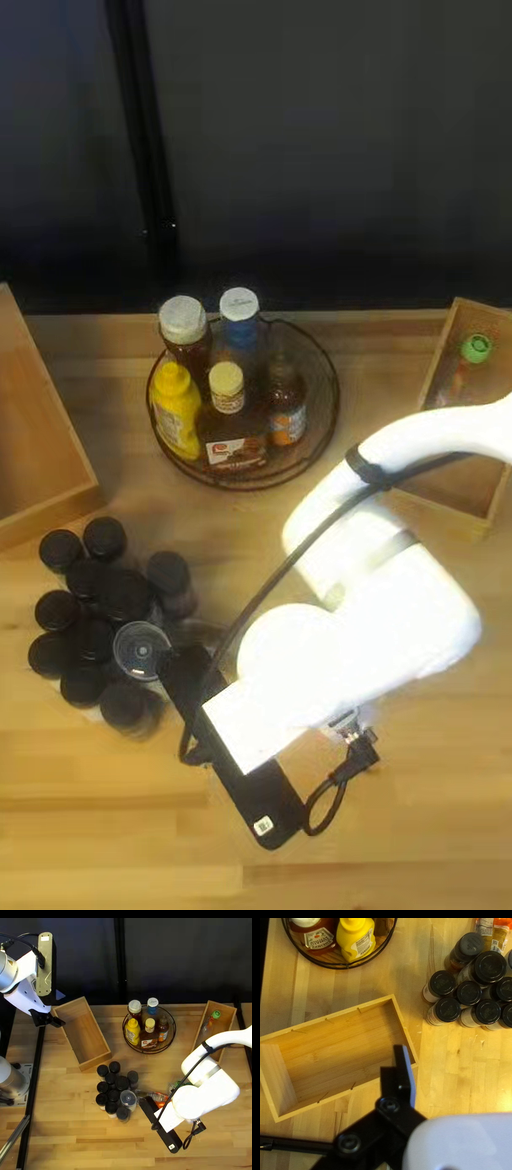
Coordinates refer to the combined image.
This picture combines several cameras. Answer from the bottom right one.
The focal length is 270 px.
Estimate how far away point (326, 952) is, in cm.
52.0
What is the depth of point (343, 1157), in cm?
9.1
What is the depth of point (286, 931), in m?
0.57
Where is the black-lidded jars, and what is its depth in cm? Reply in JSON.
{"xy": [488, 967], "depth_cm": 44.8}
